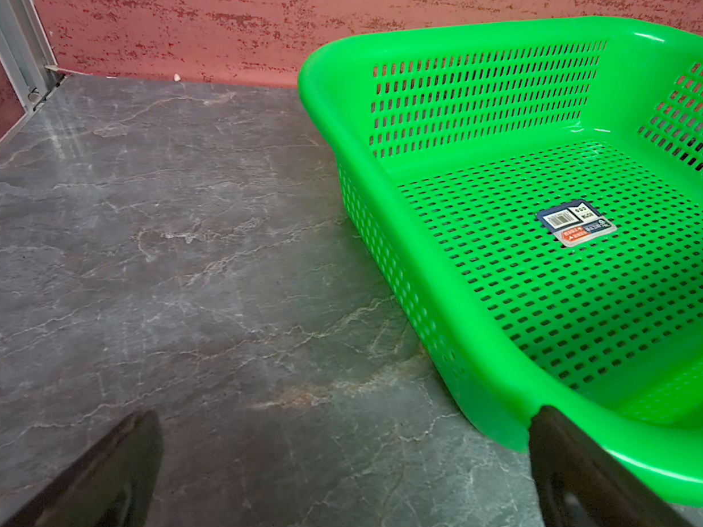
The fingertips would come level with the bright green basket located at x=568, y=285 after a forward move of 6 in.
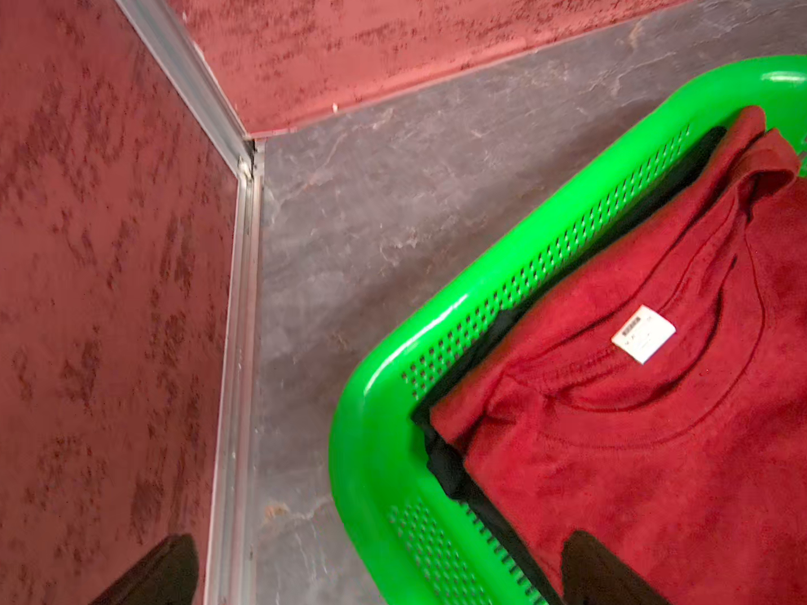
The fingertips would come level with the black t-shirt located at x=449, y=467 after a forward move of 4 in.
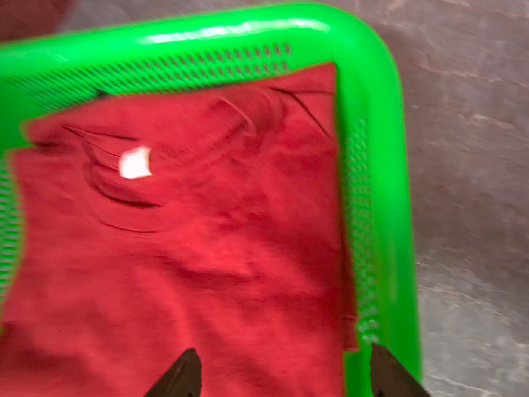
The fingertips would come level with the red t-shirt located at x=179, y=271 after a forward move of 4 in.
